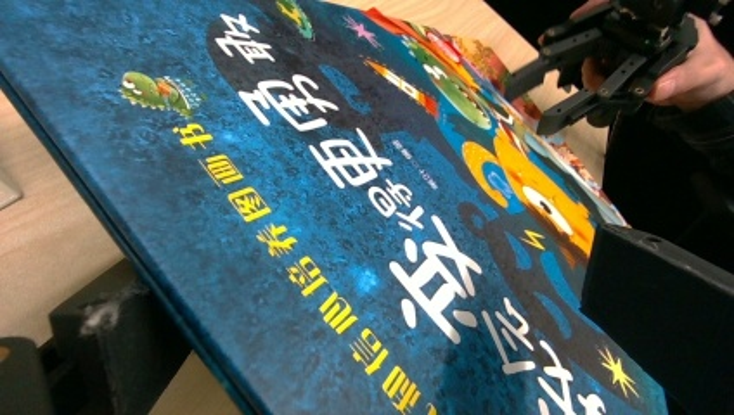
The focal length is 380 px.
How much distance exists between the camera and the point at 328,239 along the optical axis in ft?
0.268

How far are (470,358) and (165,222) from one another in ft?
0.231

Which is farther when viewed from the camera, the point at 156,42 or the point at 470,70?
the point at 470,70

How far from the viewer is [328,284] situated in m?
0.074

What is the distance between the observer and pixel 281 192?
0.082 m

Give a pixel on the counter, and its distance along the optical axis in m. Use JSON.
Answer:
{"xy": [42, 234], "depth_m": 0.138}

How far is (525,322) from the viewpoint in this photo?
111 millimetres

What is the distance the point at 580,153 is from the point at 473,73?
0.187 meters

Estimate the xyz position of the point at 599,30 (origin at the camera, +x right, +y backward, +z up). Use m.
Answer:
(0.188, -0.298, 0.142)

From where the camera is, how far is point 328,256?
0.079 meters

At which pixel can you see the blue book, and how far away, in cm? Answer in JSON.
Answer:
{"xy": [347, 215], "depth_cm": 9.1}

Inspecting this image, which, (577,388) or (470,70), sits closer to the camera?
(577,388)

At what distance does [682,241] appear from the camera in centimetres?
41.8

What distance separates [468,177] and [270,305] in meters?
0.123

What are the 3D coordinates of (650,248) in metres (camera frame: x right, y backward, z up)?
(0.056, -0.074, -0.008)

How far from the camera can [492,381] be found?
87mm

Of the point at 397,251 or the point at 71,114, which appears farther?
the point at 397,251

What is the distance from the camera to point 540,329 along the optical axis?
0.114 m
